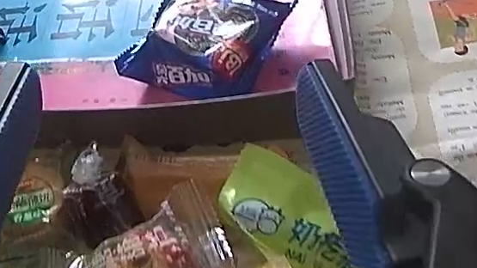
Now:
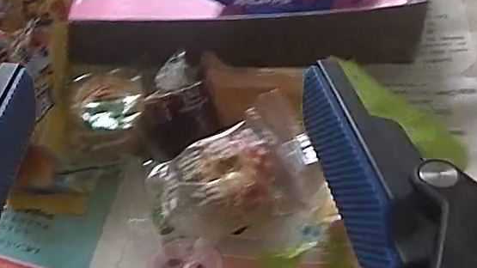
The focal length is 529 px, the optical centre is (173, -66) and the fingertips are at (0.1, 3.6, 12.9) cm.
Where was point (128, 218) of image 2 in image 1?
out of view
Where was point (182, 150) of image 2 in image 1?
[96, 247]
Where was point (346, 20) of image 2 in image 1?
[266, 102]
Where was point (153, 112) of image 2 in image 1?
[70, 206]
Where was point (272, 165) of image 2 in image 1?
[184, 262]
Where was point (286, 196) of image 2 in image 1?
out of view
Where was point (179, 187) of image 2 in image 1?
out of view
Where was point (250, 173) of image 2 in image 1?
out of view
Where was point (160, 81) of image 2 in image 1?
[75, 174]
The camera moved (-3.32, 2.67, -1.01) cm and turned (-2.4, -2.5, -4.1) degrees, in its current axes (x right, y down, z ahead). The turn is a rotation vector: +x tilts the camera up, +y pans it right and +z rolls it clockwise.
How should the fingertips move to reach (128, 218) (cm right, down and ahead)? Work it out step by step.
Same point in image 1: out of view, so can't triangulate
Depth by eye ≈ 19.9 cm
Right of the camera ≈ -1.9 cm
Down from the camera ≈ 11.9 cm
Offset = (right, down, depth) - fingertips = (-1.9, 11.9, 19.9) - (0.1, 3.6, 12.9) = (-2.0, 8.3, 7.0) cm
Between the fingers? no
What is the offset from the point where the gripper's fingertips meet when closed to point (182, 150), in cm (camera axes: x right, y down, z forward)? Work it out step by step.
Same point in image 1: (96, 247)
Lens distortion: too large to triangulate
Depth by eye ≈ 20.3 cm
Right of the camera ≈ 0.4 cm
Down from the camera ≈ 8.8 cm
Offset = (right, down, depth) - fingertips = (0.4, 8.8, 20.3) - (0.1, 3.6, 12.9) = (0.3, 5.2, 7.4) cm
Between the fingers? no
